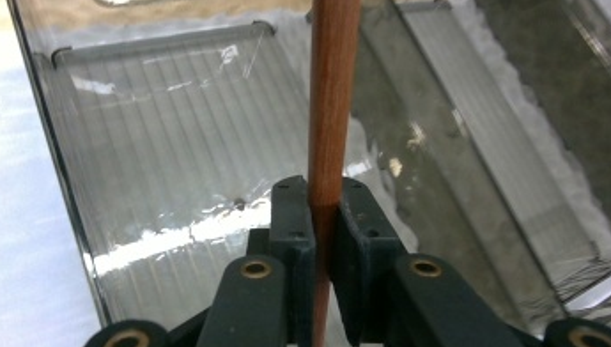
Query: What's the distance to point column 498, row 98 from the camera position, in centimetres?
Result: 33.9 centimetres.
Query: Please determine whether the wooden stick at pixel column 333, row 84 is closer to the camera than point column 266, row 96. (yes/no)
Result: Yes.
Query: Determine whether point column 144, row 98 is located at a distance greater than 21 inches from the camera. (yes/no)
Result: No.
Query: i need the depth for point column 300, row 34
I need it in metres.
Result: 0.258 metres.
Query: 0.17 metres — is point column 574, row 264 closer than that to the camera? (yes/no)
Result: No.
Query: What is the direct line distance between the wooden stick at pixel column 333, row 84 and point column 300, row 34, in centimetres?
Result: 19.9 centimetres.
